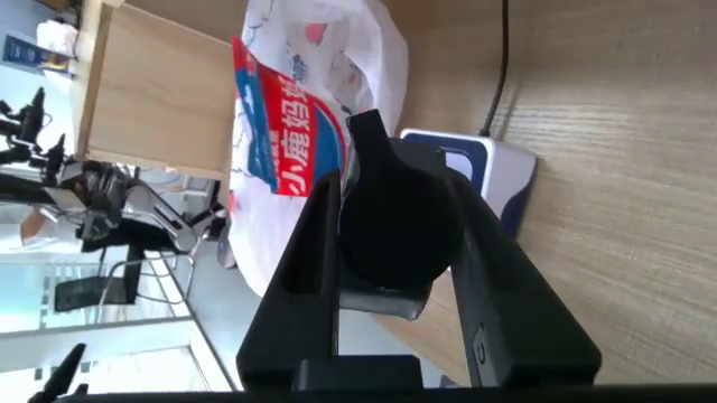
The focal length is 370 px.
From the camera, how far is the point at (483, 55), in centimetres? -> 34 cm
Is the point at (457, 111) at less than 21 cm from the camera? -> no
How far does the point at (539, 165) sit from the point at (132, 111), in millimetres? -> 722 mm
